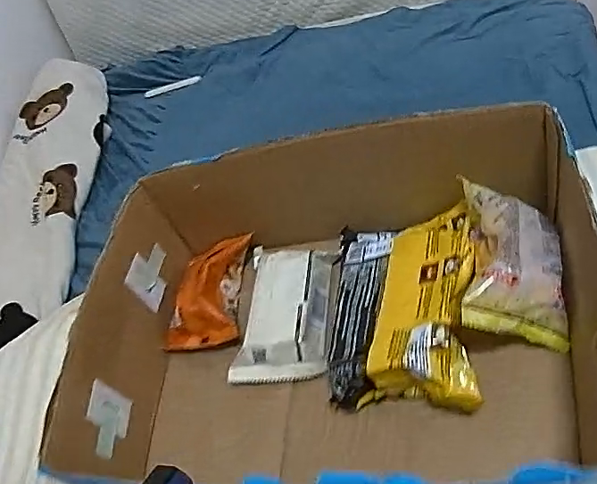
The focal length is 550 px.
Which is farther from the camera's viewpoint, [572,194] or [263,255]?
[263,255]

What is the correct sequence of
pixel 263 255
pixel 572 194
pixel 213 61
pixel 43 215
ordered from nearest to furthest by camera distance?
pixel 572 194, pixel 263 255, pixel 43 215, pixel 213 61

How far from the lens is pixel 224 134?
1.263m

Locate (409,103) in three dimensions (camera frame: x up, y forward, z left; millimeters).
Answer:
(295, 1124, -223)

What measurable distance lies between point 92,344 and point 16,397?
18.6 centimetres

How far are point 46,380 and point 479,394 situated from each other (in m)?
0.385

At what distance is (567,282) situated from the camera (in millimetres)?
328

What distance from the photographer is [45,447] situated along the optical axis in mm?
308

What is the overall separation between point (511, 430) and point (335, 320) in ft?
0.462

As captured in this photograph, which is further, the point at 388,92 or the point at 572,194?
the point at 388,92

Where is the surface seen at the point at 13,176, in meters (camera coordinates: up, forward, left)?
(0.182, 1.243, 0.715)

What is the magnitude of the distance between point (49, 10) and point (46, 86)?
1.161 feet

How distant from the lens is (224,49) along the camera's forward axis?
1516mm

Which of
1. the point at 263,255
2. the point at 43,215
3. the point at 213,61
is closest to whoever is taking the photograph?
the point at 263,255

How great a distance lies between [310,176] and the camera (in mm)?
414

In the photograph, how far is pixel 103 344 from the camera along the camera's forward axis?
15.02 inches

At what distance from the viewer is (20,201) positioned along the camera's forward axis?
1193 millimetres

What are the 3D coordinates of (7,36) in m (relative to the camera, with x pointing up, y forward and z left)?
(0.601, 1.347, 0.852)

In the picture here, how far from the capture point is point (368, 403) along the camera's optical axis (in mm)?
353

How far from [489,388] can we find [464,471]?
5.8 cm

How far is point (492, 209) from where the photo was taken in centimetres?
34.5

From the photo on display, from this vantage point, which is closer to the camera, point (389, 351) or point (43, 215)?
point (389, 351)

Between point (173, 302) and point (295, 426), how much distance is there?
0.165 metres
